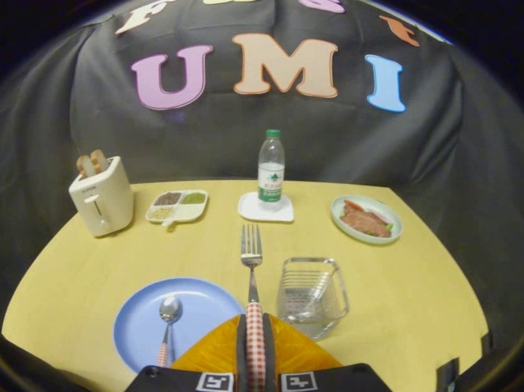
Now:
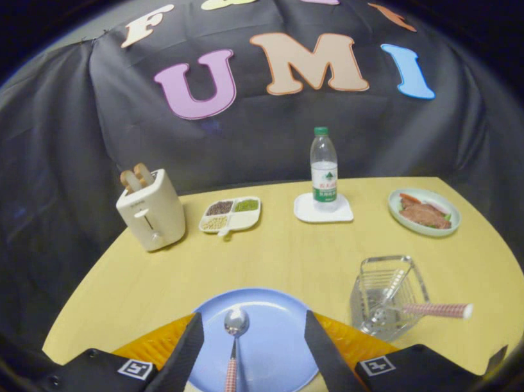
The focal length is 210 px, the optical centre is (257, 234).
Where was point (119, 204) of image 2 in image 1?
[72, 188]
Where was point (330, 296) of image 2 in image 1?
[260, 291]
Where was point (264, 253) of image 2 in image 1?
[203, 246]
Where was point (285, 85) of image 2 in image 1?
[252, 85]
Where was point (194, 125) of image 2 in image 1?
[157, 116]
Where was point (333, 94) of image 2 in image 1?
[300, 98]
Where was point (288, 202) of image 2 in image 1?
[235, 198]
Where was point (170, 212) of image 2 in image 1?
[119, 199]
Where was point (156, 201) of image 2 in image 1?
[106, 187]
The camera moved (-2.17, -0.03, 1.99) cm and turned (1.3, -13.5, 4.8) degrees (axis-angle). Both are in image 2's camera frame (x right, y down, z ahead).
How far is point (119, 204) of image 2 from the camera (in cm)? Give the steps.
Same point in image 1: (72, 188)
Lens distortion: too large to triangulate
Depth by eye ≈ 40.3 cm
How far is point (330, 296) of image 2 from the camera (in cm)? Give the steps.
Same point in image 1: (260, 291)
Lens distortion: too large to triangulate
Depth by eye ≈ 30.6 cm
